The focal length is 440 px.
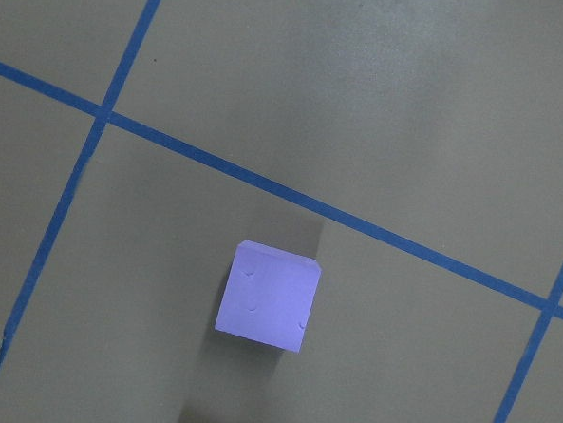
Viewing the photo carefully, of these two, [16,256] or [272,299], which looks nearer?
[272,299]

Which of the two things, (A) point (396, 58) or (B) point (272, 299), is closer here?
(B) point (272, 299)

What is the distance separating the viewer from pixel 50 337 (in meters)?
0.37

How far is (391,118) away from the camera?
0.37 m

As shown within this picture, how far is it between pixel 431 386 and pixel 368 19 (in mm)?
316

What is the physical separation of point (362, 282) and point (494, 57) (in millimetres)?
222

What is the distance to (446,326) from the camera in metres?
0.37

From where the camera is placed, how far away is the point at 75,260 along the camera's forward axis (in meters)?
0.37

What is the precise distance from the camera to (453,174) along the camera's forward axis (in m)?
0.37

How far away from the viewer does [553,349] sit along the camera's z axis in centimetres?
37.2

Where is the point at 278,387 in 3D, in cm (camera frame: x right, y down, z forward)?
(-0.2, 15.0, 37.1)

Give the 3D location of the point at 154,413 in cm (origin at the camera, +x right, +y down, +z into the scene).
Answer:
(-10.8, 17.2, 37.0)

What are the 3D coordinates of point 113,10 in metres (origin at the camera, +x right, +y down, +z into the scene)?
(-0.141, -0.168, 0.370)

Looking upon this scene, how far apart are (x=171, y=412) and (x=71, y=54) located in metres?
0.31

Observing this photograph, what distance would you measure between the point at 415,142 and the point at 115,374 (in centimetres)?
32.1

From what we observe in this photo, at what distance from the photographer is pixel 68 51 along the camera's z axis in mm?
369

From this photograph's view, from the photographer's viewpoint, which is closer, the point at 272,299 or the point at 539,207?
the point at 272,299

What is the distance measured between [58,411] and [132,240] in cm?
15.8

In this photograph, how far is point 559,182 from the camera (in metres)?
0.37

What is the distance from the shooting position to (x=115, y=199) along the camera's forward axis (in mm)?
370
